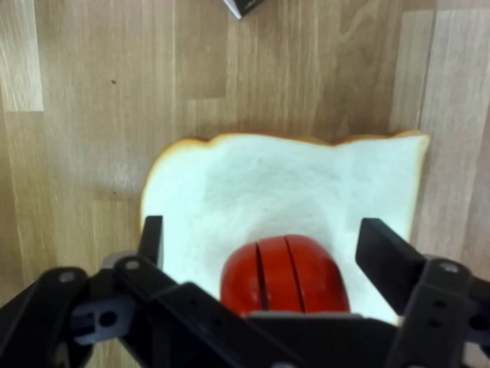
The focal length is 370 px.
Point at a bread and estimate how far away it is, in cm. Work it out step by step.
Position in the image: (240, 188)
Opposite edges: (143, 190), (410, 228)
Apparent span = sqrt((410 - 143)^2 + (228 - 190)^2) = 270 px
Physical span: about 12.6 cm
Depth = focal length * physical span / apparent span = 370 * 12.6 / 270 = 17.3 cm
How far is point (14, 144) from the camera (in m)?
0.222
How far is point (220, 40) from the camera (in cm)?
18.5
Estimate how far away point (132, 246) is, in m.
0.220
